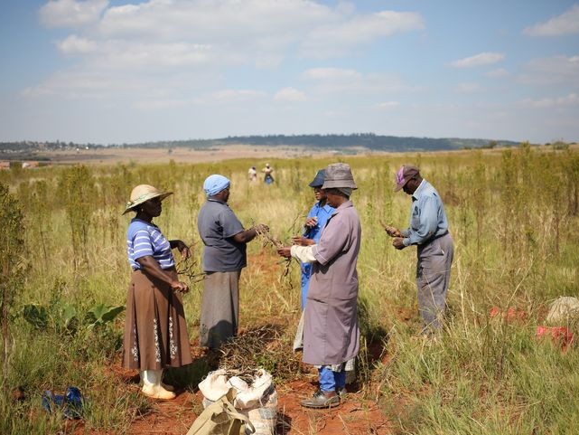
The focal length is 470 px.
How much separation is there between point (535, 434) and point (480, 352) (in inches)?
36.5

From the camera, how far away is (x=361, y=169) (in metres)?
27.8

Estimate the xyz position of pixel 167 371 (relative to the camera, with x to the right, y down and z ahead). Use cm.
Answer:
(-119, 150, 458)

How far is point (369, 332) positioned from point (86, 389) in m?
3.01

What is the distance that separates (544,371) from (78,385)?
3788 mm

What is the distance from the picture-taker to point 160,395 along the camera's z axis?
410 cm

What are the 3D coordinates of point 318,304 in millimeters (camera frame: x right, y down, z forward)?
(229, 689, 3767)

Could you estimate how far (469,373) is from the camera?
3.87 metres

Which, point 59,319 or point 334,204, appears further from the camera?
point 59,319

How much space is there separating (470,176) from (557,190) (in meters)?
4.43

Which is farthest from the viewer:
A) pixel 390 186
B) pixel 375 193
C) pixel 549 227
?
pixel 375 193

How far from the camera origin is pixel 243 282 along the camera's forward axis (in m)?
7.16

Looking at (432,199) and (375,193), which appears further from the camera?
(375,193)

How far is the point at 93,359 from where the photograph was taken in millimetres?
4596

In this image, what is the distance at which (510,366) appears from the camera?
12.9 feet

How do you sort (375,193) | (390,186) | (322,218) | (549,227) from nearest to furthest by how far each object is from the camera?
(322,218) → (549,227) → (390,186) → (375,193)

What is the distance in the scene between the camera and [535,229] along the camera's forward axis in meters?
8.49

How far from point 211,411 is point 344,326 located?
1263 mm

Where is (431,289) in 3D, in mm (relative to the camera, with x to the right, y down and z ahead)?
(1358, 693, 4576)

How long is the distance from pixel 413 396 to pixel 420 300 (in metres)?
1.28

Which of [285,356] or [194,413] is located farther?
[285,356]

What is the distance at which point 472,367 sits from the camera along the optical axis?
389cm

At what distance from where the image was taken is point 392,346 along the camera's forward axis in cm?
496
